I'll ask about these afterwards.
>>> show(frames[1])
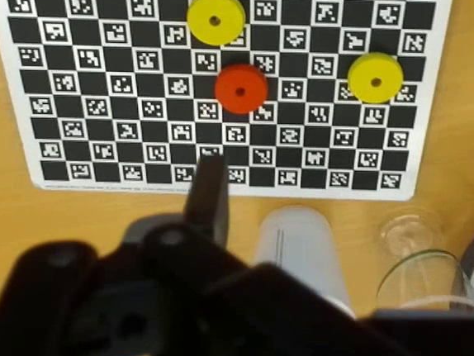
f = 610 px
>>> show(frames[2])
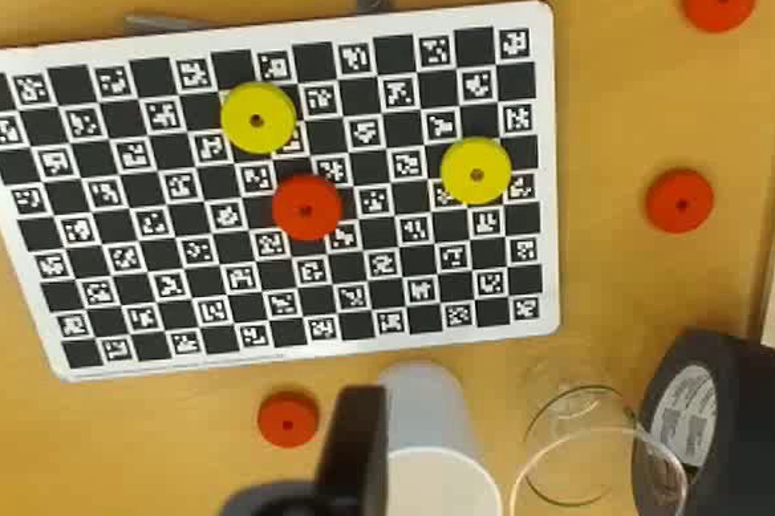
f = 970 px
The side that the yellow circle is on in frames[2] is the left.
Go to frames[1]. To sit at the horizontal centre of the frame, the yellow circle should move left.
